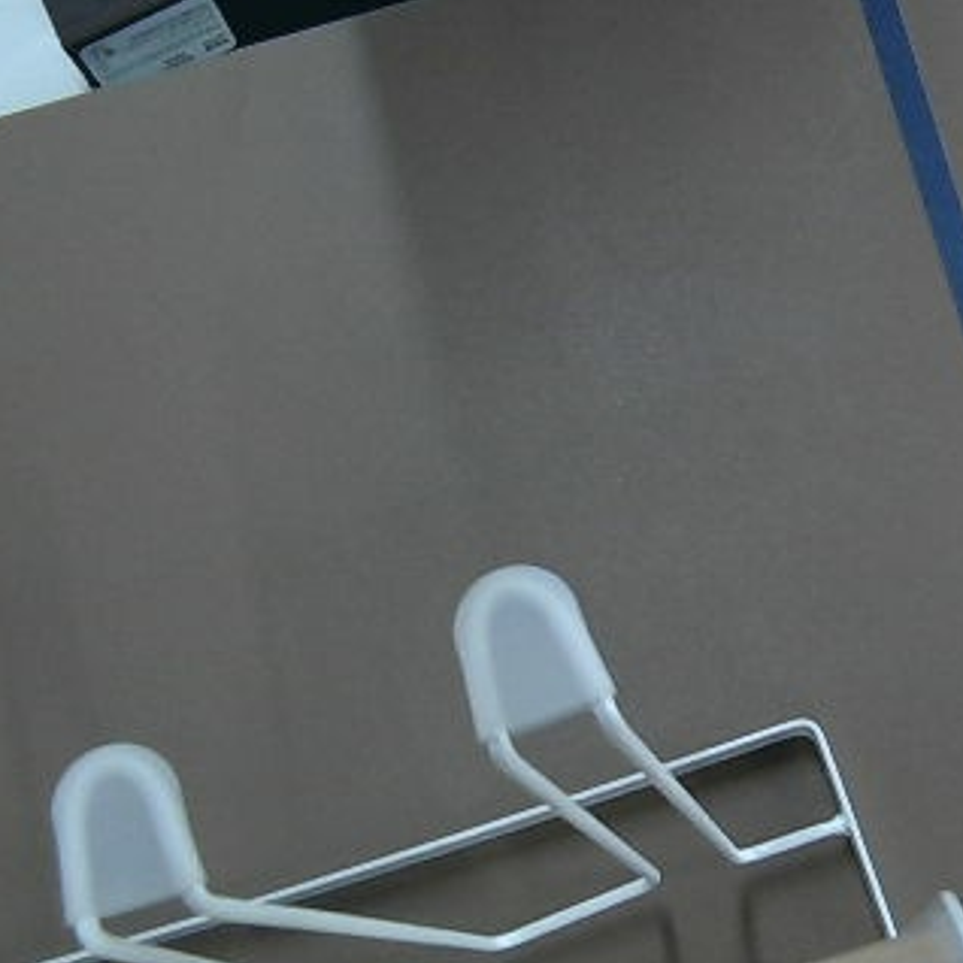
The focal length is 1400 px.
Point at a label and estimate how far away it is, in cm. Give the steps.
Location: (189, 31)
Edge pixels: (95, 75), (222, 17)
Size in pixels = √((222 - 95)² + (75 - 17)²) = 140 px
Physical size ≈ 5.0 cm
Distance = focal length · physical size / size in pixels = 1400 · 5.0 / 140 = 50.0 cm
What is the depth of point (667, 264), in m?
0.395
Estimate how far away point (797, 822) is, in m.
0.348
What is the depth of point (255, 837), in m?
0.360
